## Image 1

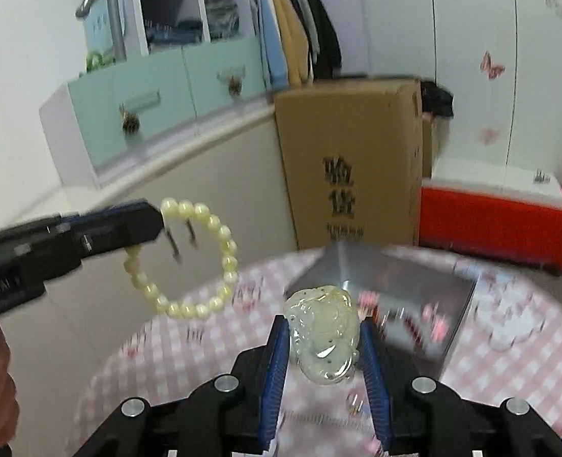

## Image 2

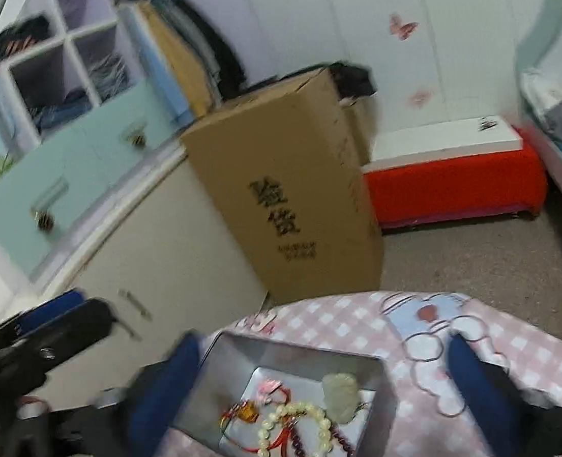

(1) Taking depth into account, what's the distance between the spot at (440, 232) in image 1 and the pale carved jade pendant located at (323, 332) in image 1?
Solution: 135.5 cm
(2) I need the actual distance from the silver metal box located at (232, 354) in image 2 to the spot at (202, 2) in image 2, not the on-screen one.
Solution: 150.9 cm
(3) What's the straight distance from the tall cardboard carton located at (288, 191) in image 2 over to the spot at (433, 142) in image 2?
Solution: 68.7 cm
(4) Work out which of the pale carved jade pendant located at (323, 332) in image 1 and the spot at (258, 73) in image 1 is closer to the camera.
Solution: the pale carved jade pendant located at (323, 332) in image 1
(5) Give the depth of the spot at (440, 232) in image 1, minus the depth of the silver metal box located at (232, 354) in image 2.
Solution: 102.5 cm
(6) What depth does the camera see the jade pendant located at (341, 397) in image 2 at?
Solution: 21.1 cm
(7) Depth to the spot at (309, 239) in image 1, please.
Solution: 125.7 cm
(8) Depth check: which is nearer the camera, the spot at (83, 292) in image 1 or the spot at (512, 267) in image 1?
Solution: the spot at (83, 292) in image 1
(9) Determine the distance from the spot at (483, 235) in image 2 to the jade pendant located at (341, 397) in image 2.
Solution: 125.3 cm
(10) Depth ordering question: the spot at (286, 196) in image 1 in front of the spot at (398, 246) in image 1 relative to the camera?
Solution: no
